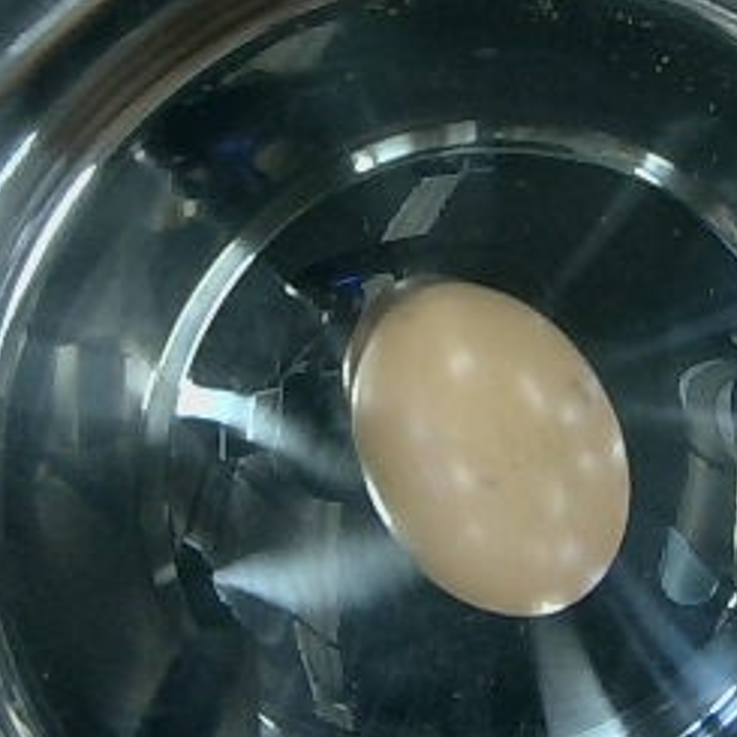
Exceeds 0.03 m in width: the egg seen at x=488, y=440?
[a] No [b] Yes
[b] Yes
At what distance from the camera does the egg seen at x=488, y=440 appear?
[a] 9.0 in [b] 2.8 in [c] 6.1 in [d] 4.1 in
[a] 9.0 in
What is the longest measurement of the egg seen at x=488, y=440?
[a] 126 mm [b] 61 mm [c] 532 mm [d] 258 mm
[b] 61 mm
